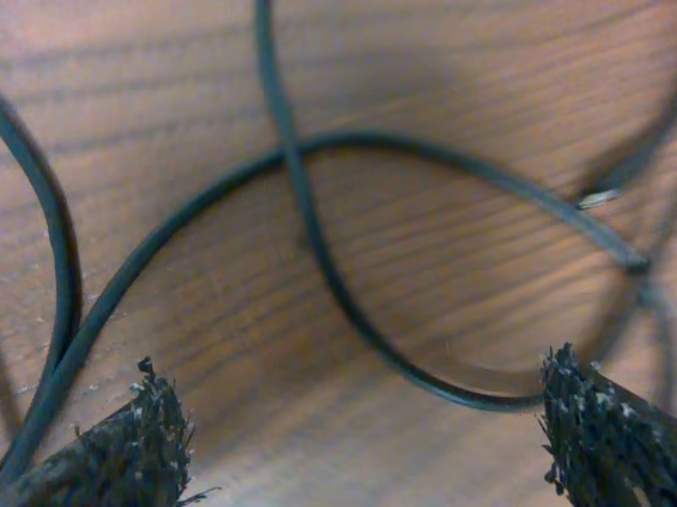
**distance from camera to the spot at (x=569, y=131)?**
150 millimeters

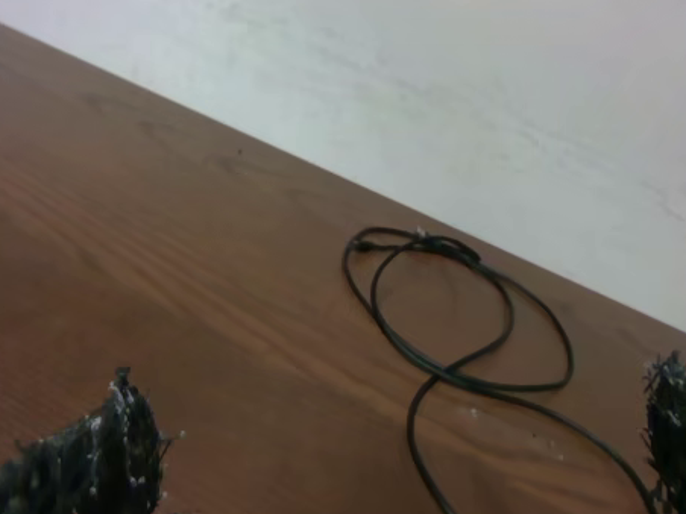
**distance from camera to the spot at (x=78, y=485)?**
78 millimeters

